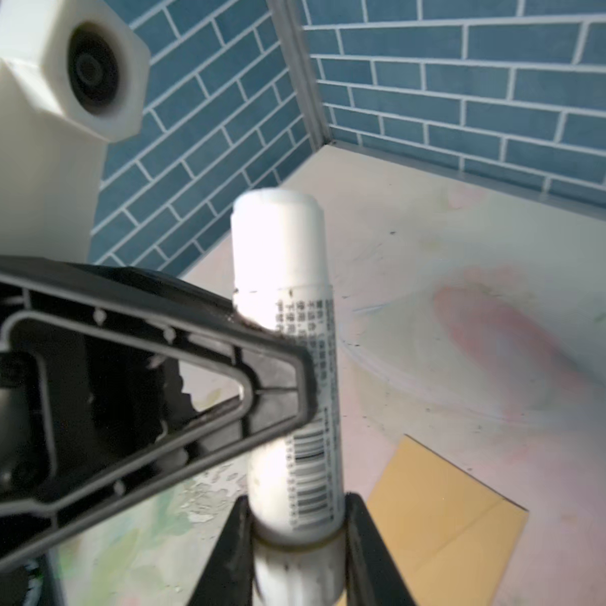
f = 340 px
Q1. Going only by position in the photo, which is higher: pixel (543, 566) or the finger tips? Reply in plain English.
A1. The finger tips are higher in the photo.

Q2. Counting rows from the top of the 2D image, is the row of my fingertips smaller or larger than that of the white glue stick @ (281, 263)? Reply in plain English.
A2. The row number is larger for the fingertips.

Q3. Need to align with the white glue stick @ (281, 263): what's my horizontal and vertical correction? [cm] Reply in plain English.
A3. 0.2 cm left and 6.3 cm up should do it.

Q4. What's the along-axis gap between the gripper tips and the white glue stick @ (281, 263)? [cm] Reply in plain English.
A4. About 1.2 cm, forward only.

